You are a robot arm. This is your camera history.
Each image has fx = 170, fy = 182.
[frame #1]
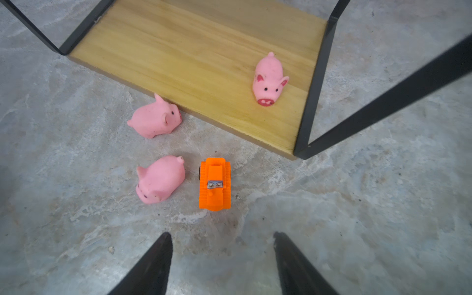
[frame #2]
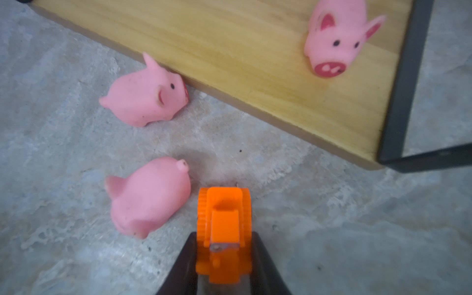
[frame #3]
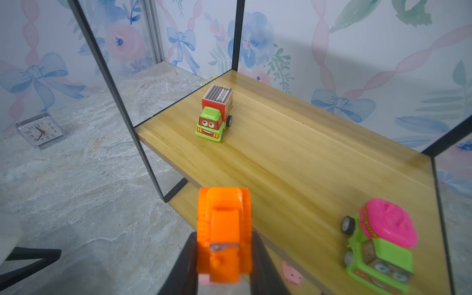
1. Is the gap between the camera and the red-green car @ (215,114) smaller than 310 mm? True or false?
true
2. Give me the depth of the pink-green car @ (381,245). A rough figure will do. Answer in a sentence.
The pink-green car @ (381,245) appears at a camera distance of 103 mm.
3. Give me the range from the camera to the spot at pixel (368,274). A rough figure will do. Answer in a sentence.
The camera sees the spot at pixel (368,274) at a depth of 104 mm.
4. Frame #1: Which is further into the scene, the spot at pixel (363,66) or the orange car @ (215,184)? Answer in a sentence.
Between the orange car @ (215,184) and the spot at pixel (363,66), the one that lies farther from the camera is the spot at pixel (363,66).
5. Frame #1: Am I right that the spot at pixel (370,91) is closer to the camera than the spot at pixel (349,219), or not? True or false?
false
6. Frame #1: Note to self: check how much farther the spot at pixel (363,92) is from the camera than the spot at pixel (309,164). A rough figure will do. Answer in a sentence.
Taking the spot at pixel (309,164) as the reference, the spot at pixel (363,92) is farther away by 32 mm.
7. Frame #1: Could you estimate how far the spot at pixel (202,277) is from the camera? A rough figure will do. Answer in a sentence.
The photo places the spot at pixel (202,277) at a depth of 144 mm.
